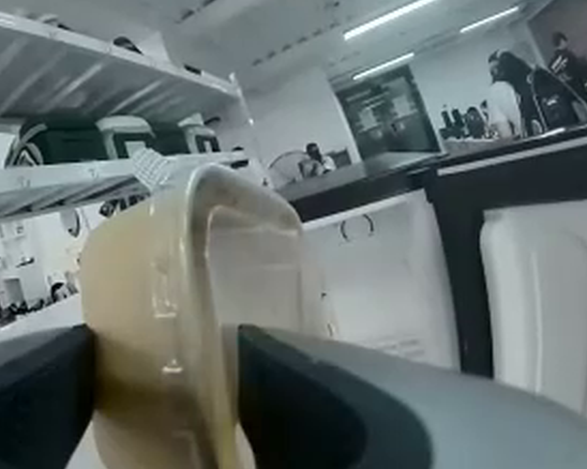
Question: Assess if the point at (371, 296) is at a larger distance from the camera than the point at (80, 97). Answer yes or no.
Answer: no

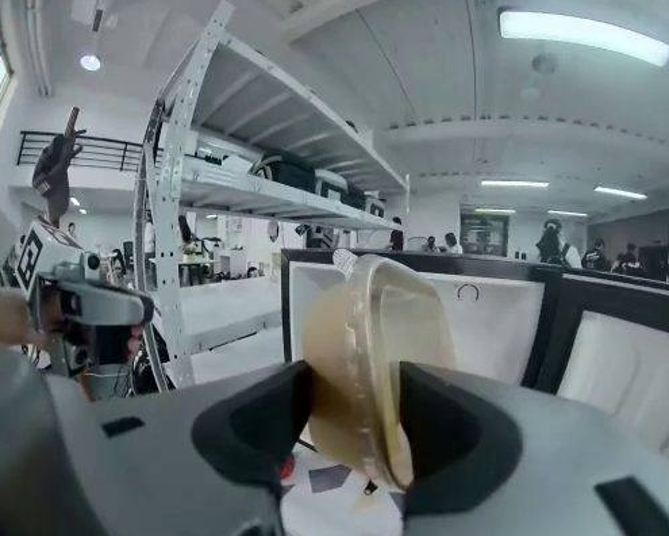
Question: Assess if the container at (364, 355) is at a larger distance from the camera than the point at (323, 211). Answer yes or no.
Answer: no

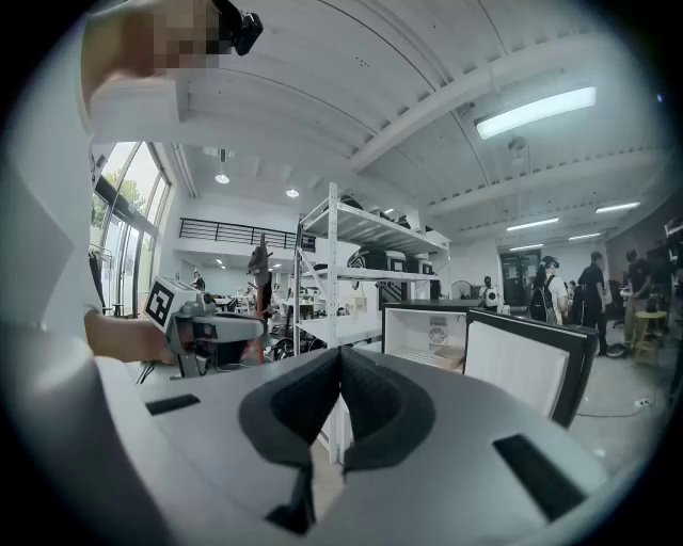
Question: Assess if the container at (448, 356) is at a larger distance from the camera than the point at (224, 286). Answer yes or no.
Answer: no

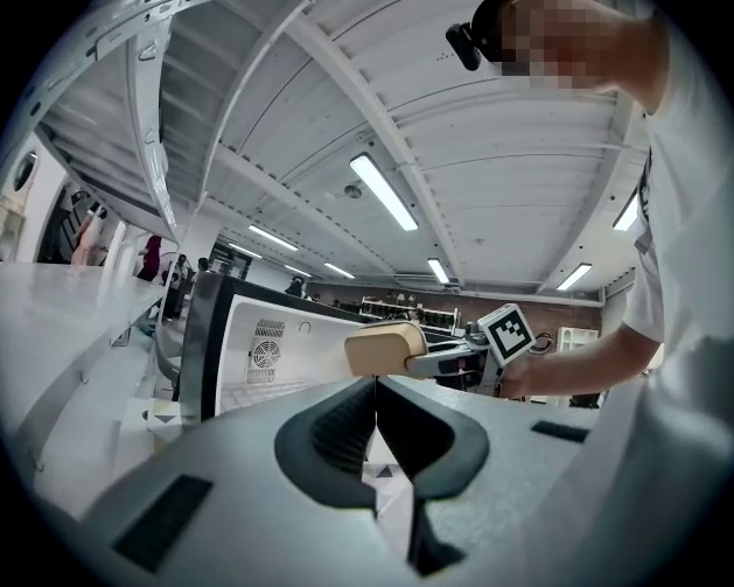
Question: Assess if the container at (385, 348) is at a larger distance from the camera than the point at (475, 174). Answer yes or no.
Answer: no

